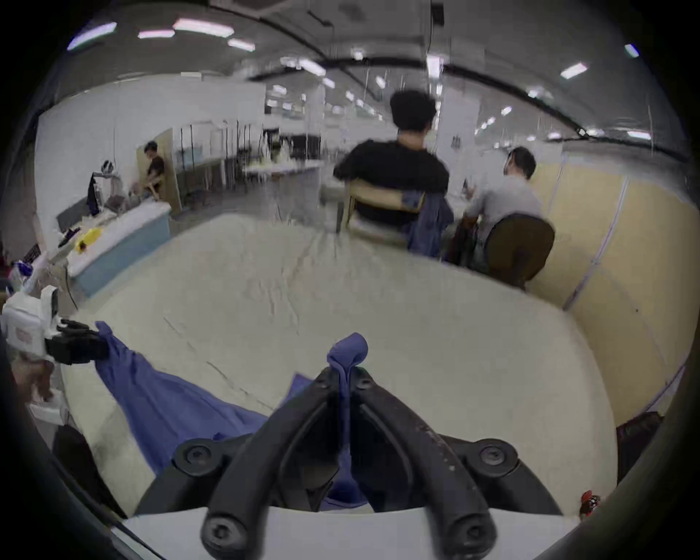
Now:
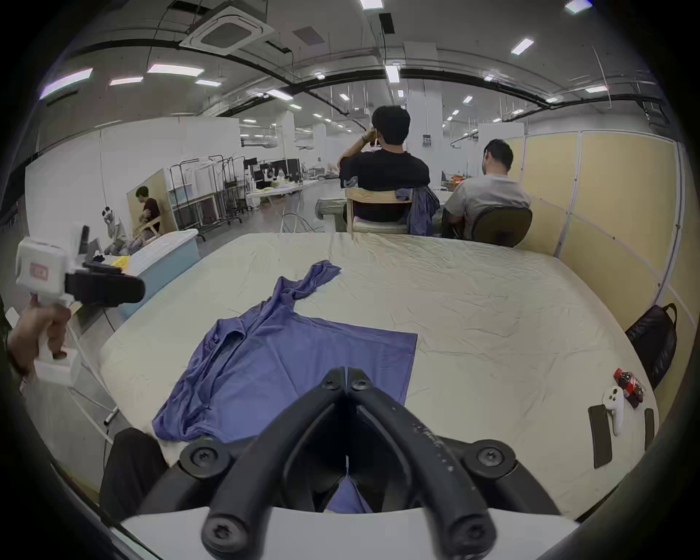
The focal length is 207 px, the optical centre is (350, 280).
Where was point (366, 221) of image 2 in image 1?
[365, 220]
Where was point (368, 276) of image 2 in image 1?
[330, 308]
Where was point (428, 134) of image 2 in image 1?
[459, 137]
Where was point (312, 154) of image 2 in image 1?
[338, 134]
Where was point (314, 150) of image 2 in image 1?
[341, 130]
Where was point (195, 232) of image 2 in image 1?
[167, 209]
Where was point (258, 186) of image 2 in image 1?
[272, 158]
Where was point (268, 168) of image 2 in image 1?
[287, 141]
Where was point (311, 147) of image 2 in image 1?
[338, 127]
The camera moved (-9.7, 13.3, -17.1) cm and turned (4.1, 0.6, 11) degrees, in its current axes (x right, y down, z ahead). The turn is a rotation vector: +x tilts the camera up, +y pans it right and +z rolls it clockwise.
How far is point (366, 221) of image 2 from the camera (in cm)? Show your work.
In image 1: (365, 220)
Lens distortion: small
Corrected for the turn = (365, 220) rotated by (-4.1, -0.6, -11) degrees = (352, 234)
Parallax in x = 352 - 366 = -14 px
Pixels from centre = 352 - 350 = 2 px
Depth = (focal length * move right - pixels from centre * move ahead) / parallax = (207 * (-9.7) - 2 * (-17.1)) / (-14) = (-2007.9 - (-34.2)) / (-14) = -1973.7 / (-14) = 141.0 cm
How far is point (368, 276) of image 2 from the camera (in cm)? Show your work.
In image 1: (330, 308)
Lens distortion: small
Corrected for the turn = (330, 308) rotated by (-4.1, -0.6, -11) degrees = (335, 327)
Parallax in y = 327 - 276 = 51 px
Pixels from centre = 327 - 280 = 47 px
Depth = (focal length * move down - pixels from centre * move ahead) / parallax = (207 * 13.3 - 47 * (-17.1)) / 51 = (2753.1 - (-803.7)) / 51 = 3556.8 / 51 = 69.7 cm
